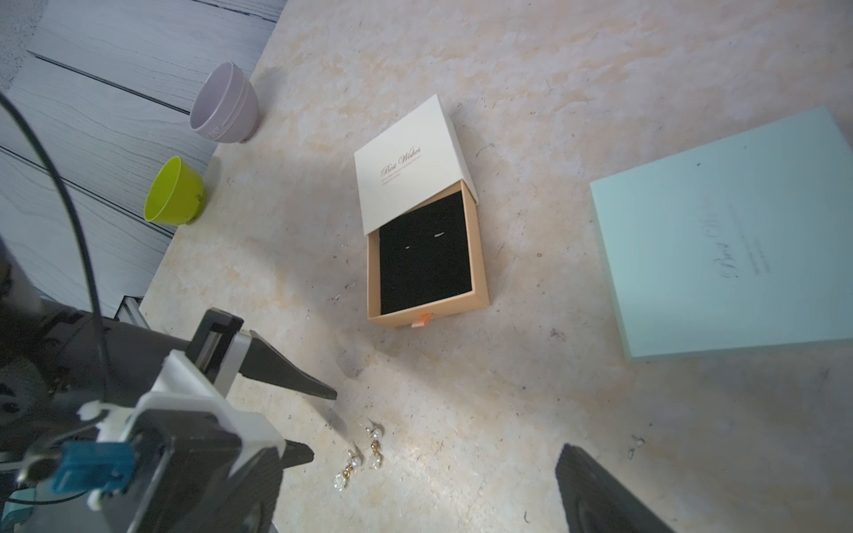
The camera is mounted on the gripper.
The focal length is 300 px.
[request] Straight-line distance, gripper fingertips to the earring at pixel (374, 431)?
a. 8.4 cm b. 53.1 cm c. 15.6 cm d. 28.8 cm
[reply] c. 15.6 cm
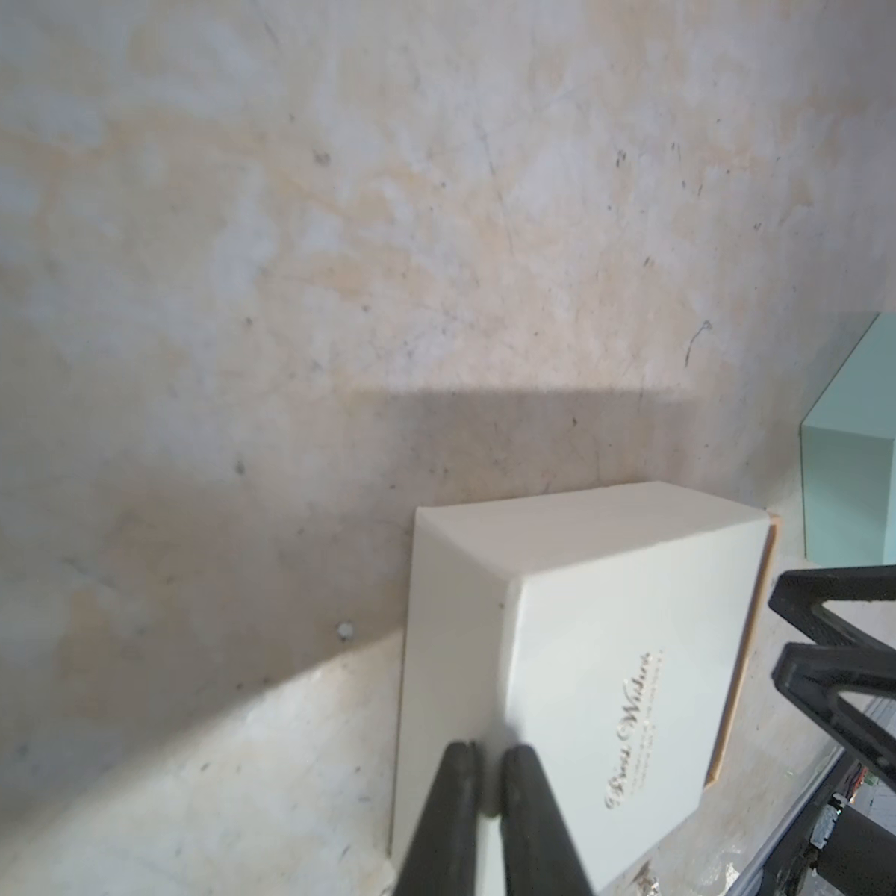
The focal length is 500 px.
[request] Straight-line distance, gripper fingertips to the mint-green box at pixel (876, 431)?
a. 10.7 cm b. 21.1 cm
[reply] b. 21.1 cm
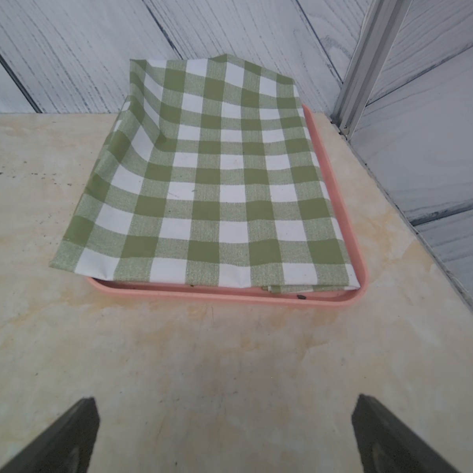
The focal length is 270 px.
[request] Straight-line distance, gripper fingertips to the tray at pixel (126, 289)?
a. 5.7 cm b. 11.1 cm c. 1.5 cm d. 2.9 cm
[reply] b. 11.1 cm
